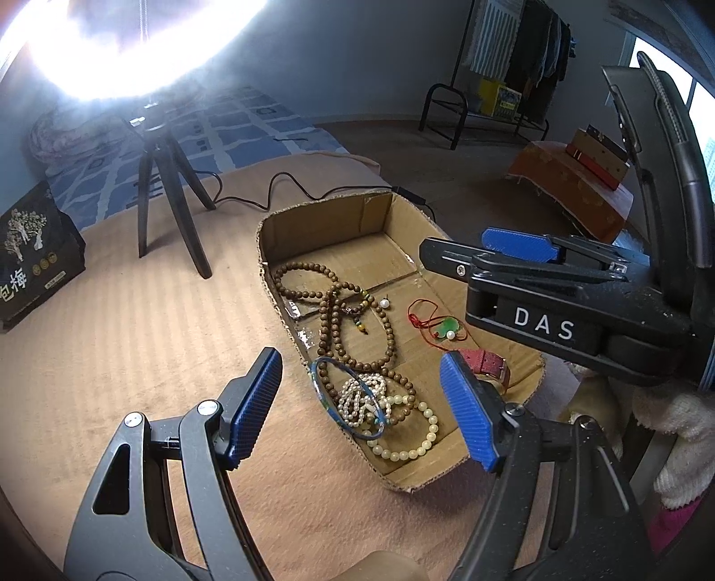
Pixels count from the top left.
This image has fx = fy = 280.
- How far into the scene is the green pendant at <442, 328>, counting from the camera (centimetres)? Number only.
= 26.4
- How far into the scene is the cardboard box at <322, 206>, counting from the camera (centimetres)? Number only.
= 28.1
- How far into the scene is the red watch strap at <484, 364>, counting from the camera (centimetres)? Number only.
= 18.2
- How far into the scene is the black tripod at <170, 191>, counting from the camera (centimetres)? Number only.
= 22.7
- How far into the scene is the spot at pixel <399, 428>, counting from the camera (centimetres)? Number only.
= 19.8
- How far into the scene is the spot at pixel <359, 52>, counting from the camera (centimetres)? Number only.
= 122.6
